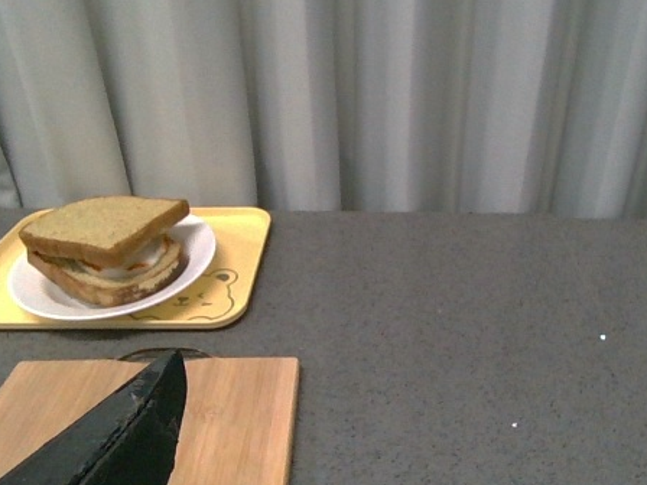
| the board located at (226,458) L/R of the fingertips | left |
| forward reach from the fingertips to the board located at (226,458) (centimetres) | 19 |
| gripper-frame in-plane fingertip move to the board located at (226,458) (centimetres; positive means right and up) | [-10, -26] |
